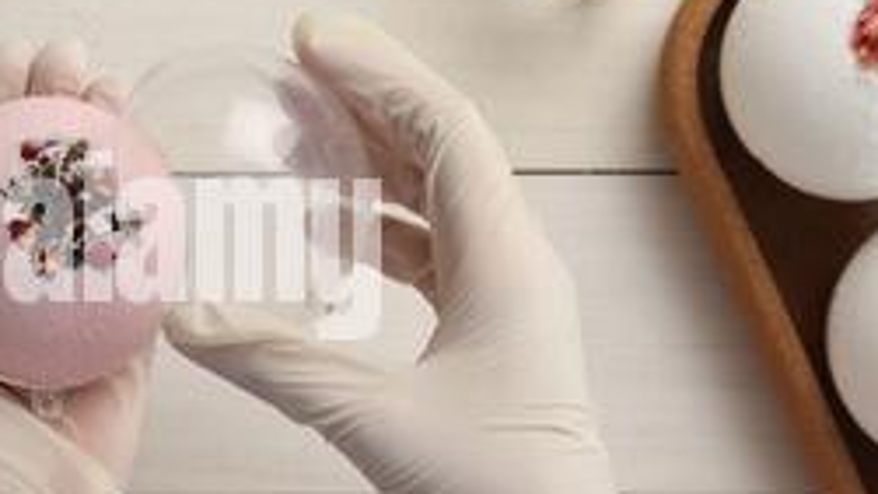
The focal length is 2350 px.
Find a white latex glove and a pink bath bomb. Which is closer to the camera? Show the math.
White latex glove: at (477, 404), depth ≈ 61.8 cm
Pink bath bomb: at (43, 243), depth ≈ 55.3 cm
Compare the depths: 55.3 < 61.8
Answer: pink bath bomb
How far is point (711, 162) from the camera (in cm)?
66.9
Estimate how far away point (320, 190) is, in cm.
58.3
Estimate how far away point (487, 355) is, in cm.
62.0
